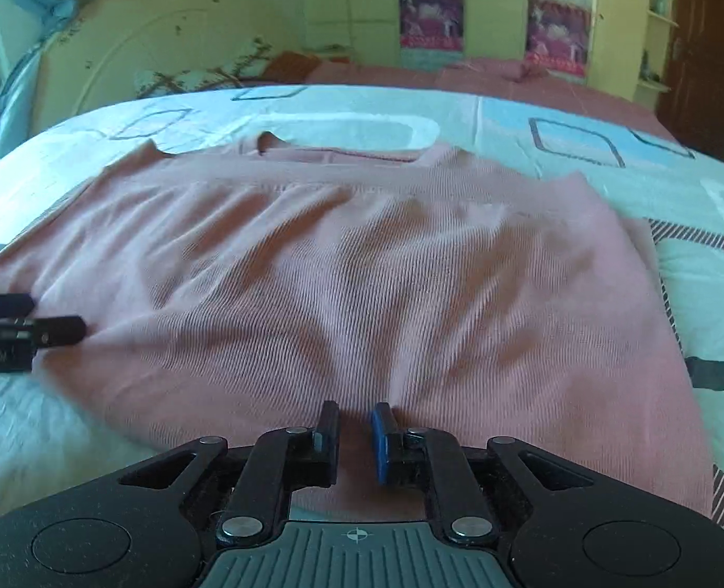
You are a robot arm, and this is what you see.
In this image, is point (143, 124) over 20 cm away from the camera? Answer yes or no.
yes

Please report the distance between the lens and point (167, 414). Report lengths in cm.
Looks like 15.2 cm.

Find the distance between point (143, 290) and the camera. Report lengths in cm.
Close to 20.4 cm.

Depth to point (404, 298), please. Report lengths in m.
It's about 0.186 m away.

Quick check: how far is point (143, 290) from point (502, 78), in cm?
Around 166.3 cm.

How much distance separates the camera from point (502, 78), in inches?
Estimated at 54.9 in.

